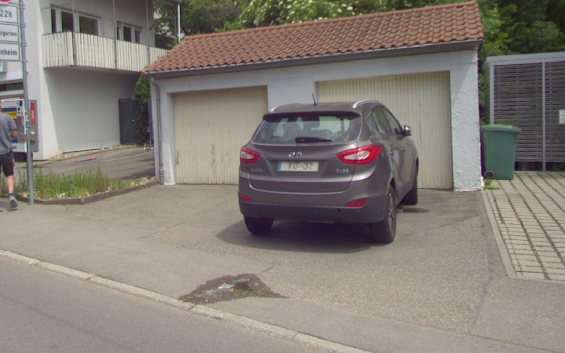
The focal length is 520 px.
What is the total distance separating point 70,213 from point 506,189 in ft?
24.8

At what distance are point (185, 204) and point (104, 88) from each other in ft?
47.9

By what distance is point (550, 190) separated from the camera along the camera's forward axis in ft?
32.3

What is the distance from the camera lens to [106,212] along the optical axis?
8577 mm

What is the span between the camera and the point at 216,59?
1082 centimetres

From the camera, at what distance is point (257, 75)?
10.5 m

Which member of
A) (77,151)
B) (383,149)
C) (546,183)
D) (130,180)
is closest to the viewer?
(383,149)

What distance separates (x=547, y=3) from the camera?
1943 centimetres

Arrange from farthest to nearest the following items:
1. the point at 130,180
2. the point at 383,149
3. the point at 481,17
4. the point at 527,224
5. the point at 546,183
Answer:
the point at 130,180 > the point at 546,183 > the point at 481,17 > the point at 527,224 > the point at 383,149

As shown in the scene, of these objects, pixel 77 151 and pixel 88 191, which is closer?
pixel 88 191

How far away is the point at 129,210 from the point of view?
8604 millimetres

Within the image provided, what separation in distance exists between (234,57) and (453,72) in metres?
4.17

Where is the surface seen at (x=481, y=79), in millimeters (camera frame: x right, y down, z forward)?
(3309, -1617, 9368)

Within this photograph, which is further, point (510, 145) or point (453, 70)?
point (510, 145)

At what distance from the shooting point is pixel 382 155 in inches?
234

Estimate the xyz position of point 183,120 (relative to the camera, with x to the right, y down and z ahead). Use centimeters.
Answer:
(-224, -122, 1140)

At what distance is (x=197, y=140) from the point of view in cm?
1134

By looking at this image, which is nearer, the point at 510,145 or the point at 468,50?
the point at 468,50

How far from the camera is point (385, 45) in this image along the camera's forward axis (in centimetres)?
952

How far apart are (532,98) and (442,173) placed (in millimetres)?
3791

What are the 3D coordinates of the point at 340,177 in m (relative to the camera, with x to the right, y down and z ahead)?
(0.61, 0.00, 5.76)

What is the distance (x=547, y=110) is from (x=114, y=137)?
55.0ft

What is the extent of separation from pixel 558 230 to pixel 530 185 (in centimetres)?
376
